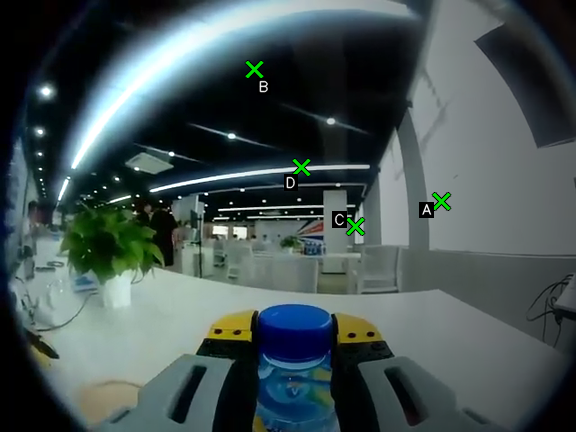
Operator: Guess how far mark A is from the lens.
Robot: 4.6 feet
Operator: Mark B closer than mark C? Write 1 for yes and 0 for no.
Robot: 1
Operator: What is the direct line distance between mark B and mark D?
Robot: 7.9 feet
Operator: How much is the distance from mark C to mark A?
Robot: 12.7 feet
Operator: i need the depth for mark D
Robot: 12.9 feet
